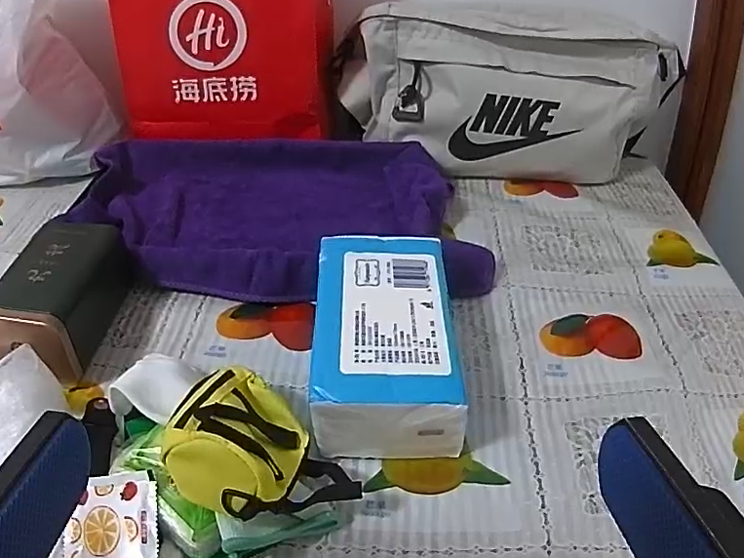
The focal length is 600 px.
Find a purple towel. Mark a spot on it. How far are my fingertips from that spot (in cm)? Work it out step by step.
Where the fingertips would meet: pixel (349, 411), depth ~ 12.9 cm
Purple towel: pixel (215, 219), depth ~ 56.8 cm
Ahead = object depth - fingertip depth = 56.8 - 12.9 = 43.9 cm
Right of the fingertips ~ -12.5 cm
Down from the fingertips ~ -6.3 cm
Straight-line distance = sqrt(ahead**2 + right**2 + down**2) = sqrt(43.9**2 + (-12.5)**2 + (-6.3)**2) = 46.1 cm
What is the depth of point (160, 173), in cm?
64.0
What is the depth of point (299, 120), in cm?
63.8
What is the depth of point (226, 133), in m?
0.651
